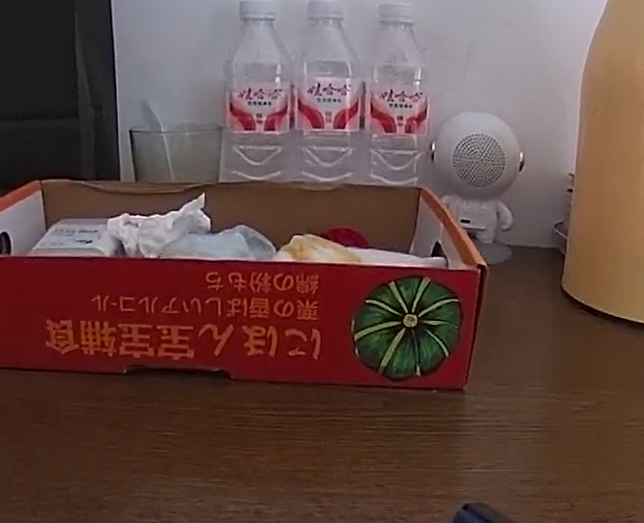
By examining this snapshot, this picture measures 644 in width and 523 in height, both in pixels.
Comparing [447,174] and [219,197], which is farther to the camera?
[447,174]

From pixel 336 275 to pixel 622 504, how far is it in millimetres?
184

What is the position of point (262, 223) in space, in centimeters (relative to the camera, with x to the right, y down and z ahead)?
(-4.9, -3.2, 60.3)

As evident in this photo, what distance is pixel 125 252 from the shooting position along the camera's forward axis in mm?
527

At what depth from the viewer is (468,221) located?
673mm

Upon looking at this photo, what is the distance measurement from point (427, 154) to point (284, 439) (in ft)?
1.300

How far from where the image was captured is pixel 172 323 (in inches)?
15.34

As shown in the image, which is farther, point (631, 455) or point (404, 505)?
point (631, 455)

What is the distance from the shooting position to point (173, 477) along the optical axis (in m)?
0.307

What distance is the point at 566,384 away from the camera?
0.419 meters

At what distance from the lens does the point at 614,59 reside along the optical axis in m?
0.509

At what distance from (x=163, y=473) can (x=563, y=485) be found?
184mm

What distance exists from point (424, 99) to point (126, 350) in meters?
0.380

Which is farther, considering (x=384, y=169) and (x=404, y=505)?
(x=384, y=169)

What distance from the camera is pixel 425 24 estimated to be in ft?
2.234

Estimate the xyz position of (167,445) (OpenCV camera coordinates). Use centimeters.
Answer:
(-7.2, 8.7, 33.2)

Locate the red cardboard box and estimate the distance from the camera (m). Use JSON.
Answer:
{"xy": [202, 326], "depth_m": 0.390}

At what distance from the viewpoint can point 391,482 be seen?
0.313m
